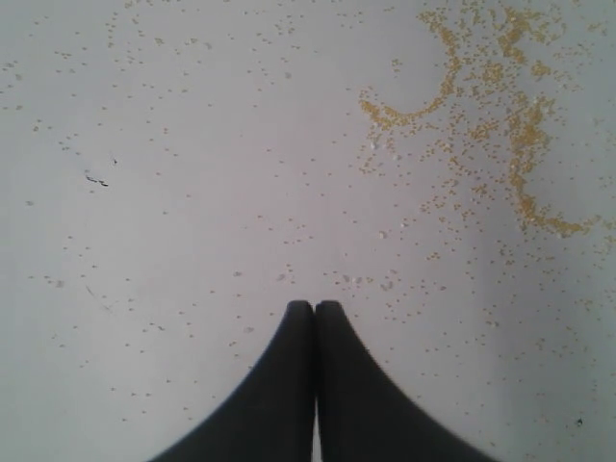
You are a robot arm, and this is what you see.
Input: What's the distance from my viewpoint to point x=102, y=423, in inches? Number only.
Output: 11.8
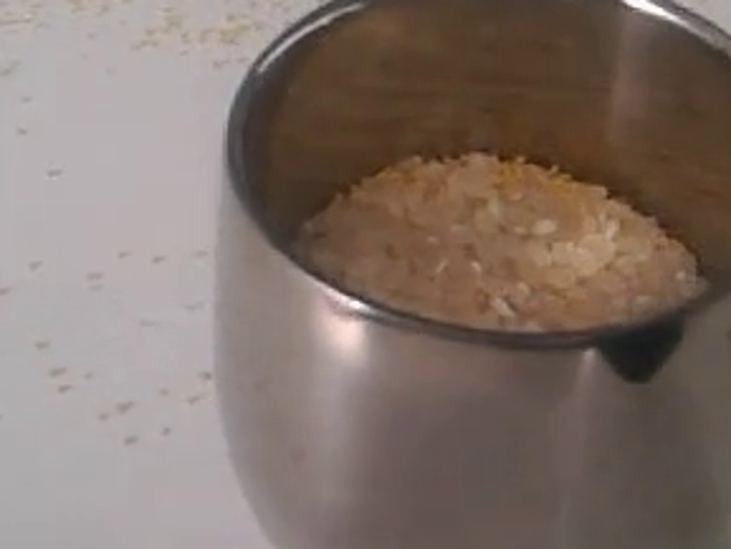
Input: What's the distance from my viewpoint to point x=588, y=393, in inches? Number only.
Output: 5.2
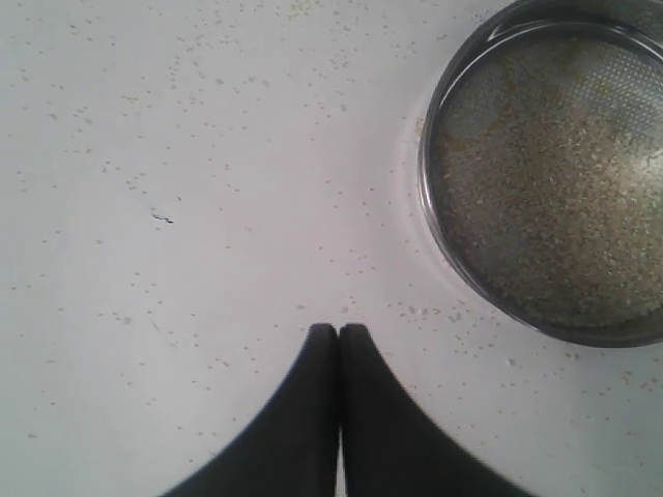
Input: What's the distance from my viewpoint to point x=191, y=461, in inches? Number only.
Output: 12.7
